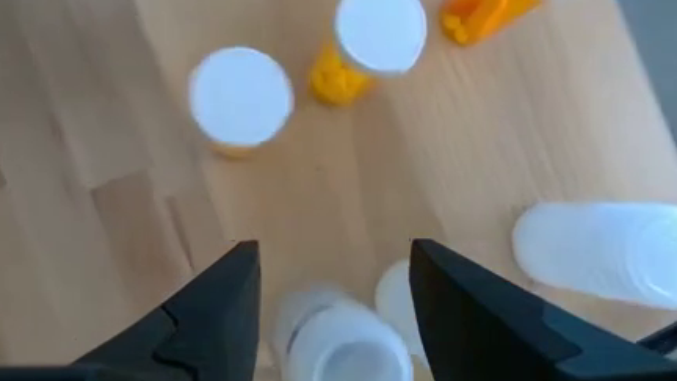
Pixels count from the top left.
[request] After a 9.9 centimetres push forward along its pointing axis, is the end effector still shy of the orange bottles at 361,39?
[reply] No.
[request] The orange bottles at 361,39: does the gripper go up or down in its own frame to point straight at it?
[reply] Shift up.
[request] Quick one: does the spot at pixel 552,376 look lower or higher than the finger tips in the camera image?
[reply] The spot at pixel 552,376 is lower in the camera image.
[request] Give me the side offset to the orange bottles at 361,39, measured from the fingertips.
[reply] Approximately 0.8 centimetres to the right.
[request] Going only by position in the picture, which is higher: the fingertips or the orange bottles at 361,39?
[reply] In the picture, the orange bottles at 361,39 appears higher than the fingertips.
